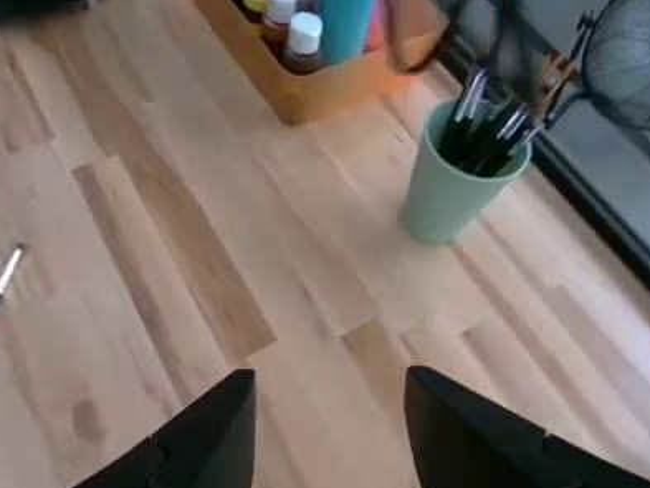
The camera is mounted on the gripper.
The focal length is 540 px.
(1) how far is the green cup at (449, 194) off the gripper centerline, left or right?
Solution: 4 inches right
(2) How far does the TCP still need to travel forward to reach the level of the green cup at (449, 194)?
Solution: about 12 inches
